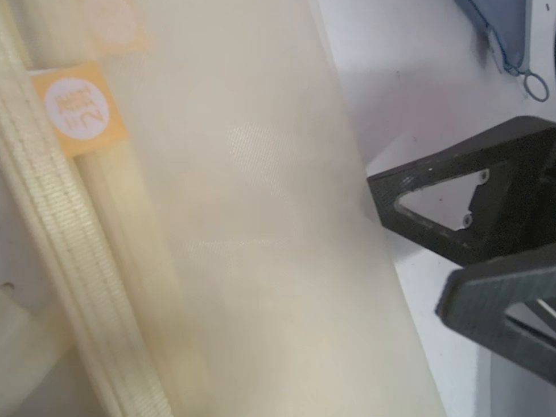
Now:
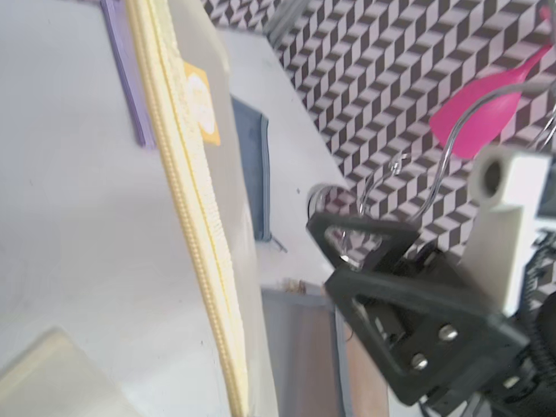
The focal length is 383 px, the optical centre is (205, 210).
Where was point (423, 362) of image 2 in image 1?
moved
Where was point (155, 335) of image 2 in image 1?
hidden
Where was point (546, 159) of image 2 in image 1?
moved
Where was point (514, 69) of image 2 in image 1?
out of view
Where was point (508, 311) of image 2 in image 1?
moved
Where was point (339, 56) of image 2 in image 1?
out of view
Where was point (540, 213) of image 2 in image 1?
moved
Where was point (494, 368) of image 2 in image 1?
moved
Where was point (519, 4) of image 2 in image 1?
out of view
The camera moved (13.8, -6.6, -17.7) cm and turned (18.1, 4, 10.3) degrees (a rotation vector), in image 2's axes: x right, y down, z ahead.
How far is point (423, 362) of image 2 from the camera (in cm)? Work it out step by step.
In image 1: it moved, so can't triangulate
Depth ≈ 19.5 cm
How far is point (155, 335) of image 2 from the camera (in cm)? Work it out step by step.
In image 1: hidden, so can't triangulate
Depth ≈ 36.8 cm
